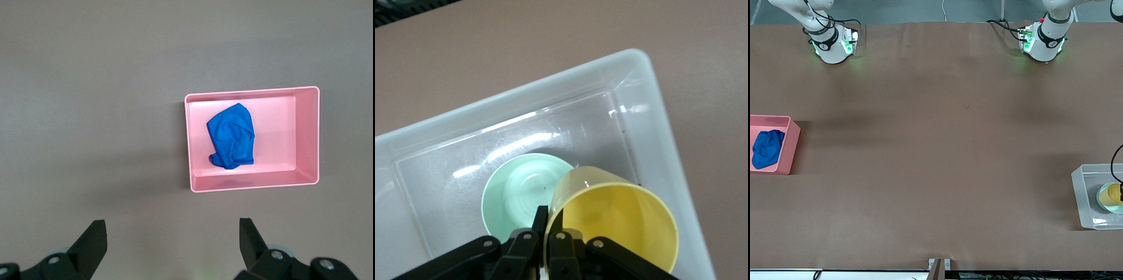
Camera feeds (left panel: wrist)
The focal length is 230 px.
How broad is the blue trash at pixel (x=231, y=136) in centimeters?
12cm

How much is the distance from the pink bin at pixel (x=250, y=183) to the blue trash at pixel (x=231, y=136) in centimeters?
13cm

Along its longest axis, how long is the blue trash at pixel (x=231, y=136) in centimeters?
17cm

